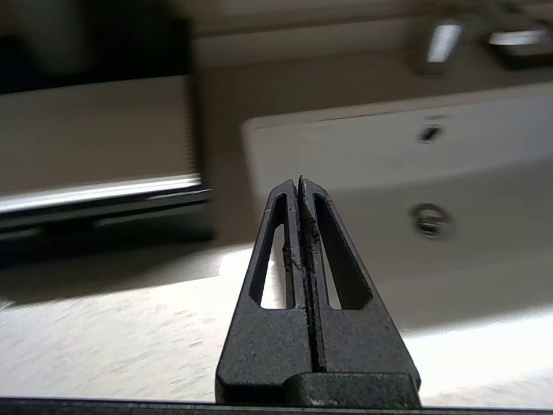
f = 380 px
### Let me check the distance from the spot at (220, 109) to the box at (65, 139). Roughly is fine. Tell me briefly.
It comes to 186 mm.

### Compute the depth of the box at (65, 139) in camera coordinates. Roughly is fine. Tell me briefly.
Close to 317 mm.

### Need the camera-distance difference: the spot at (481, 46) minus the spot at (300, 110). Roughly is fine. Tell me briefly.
The spot at (481, 46) is farther by 76 mm.

